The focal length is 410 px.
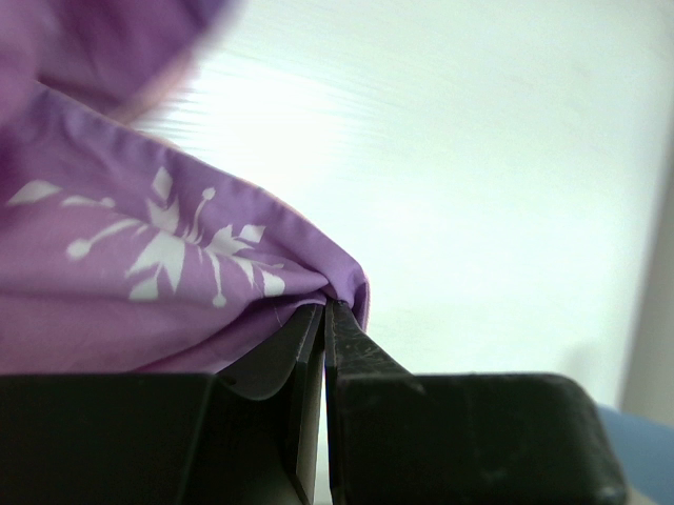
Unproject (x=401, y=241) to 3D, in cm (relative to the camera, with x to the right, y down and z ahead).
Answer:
(4.1, -1.1, 27.3)

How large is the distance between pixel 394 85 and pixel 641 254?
0.506 m

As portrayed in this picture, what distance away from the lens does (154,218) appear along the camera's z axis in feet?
0.532

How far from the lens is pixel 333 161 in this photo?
227 millimetres

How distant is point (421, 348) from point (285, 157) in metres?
0.176

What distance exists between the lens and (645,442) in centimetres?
42.5

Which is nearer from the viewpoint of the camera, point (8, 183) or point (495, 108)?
point (8, 183)

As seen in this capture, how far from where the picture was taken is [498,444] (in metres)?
0.030

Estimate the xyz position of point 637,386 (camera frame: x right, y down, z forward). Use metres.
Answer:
(0.456, 0.197, 0.625)

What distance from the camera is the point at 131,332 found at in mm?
155

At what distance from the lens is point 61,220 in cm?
14.5

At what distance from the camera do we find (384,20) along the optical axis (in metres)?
0.236

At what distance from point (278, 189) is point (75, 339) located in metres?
0.111

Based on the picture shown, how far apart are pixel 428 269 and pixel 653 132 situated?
1.400ft

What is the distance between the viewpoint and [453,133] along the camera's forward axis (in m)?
0.286

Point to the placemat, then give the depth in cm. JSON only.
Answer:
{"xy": [126, 263], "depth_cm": 15.0}

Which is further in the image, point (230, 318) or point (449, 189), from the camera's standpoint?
point (449, 189)
